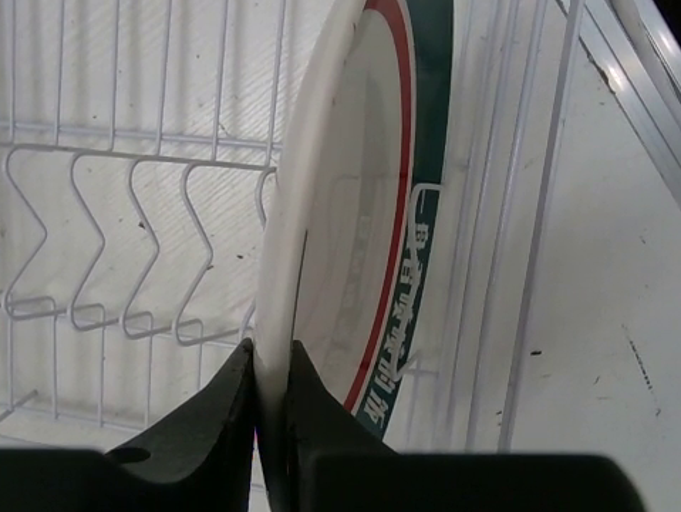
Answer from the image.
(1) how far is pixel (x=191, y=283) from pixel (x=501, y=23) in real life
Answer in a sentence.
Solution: In the real scene, pixel (x=501, y=23) and pixel (x=191, y=283) are separated by 8.4 inches, point to point.
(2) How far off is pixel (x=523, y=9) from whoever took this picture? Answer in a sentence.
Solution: From where the picture was taken, pixel (x=523, y=9) is about 11.2 inches away.
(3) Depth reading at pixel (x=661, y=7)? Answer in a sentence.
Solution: The range from the camera to pixel (x=661, y=7) is 11.4 inches.
